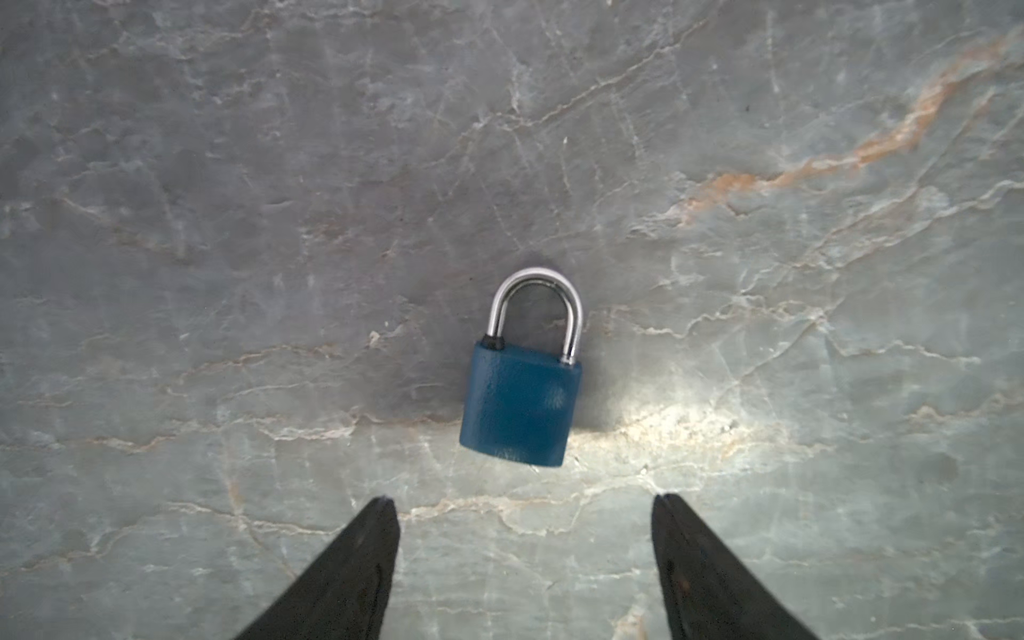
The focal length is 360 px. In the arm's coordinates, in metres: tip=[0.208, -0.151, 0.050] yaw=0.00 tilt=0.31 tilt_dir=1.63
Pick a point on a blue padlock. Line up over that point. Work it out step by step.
Blue padlock: at (524, 383)
Going straight down, the gripper lands at: (516, 460)
Gap right in the picture ≈ 0.003 m
Gap up in the picture ≈ 0.025 m
Picture right, in the arm's axes = (cos(yaw), sin(yaw)) = (cos(0.00), sin(0.00)) = (1.000, 0.000)
Picture up, in the arm's axes = (-sin(yaw), cos(yaw)) = (0.000, 1.000)
Move = gap right × picture right + gap up × picture up = 0.003 × (1.000, 0.000) + 0.025 × (0.000, 1.000) = (0.003, 0.025) m
Goal = tip + move = (0.208, -0.151) + (0.003, 0.025) = (0.211, -0.126) m
Length of the move = √(0.003² + 0.025²) = 0.025 m
Lined up to begin with (within 0.02 m)? 0.025 ≥ 0.02, so no
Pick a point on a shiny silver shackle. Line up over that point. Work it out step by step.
Shiny silver shackle: at (528, 276)
Going straight down, the gripper lands at: (516, 460)
Gap right in the picture ≈ 0.004 m
Gap up in the picture ≈ 0.057 m
Picture right, in the arm's axes = (cos(yaw), sin(yaw)) = (cos(0.00), sin(0.00)) = (1.000, 0.000)
Picture up, in the arm's axes = (-sin(yaw), cos(yaw)) = (0.000, 1.000)
Move = gap right × picture right + gap up × picture up = 0.004 × (1.000, 0.000) + 0.057 × (0.000, 1.000) = (0.004, 0.057) m
Goal = tip + move = (0.208, -0.151) + (0.004, 0.057) = (0.212, -0.094) m
Length of the move = √(0.004² + 0.057²) = 0.057 m
Lined up to begin with (within 0.02 m)? 0.057 ≥ 0.02, so no
